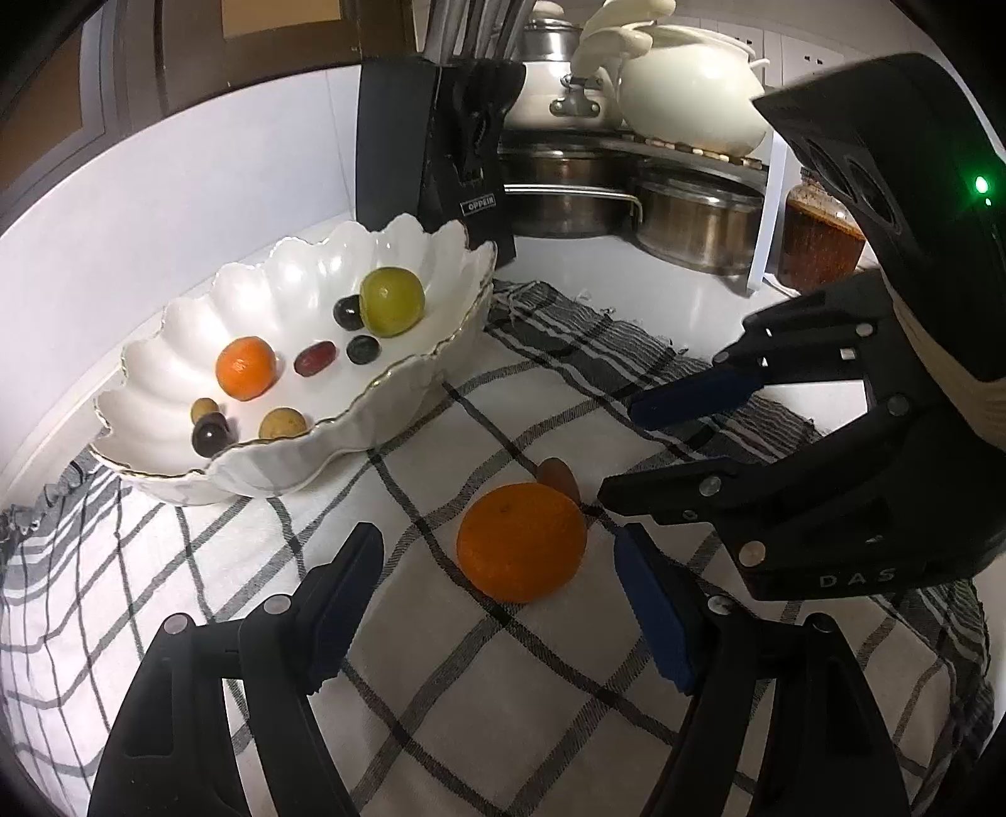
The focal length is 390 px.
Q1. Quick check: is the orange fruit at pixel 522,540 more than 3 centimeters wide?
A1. yes

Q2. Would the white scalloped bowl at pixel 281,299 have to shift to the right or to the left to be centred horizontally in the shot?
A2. right

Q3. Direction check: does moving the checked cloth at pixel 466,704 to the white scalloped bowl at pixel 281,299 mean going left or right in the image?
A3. left

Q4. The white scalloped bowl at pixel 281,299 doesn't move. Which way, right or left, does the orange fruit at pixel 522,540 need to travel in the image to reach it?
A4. left

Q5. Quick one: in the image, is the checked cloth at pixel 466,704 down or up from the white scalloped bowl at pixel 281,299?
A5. down

